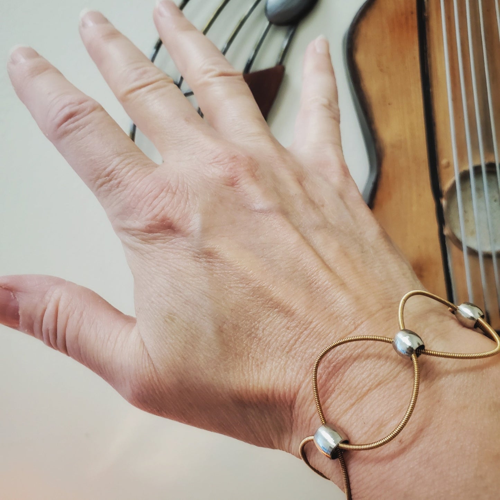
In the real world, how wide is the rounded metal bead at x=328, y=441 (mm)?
11

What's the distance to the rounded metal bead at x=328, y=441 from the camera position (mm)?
174

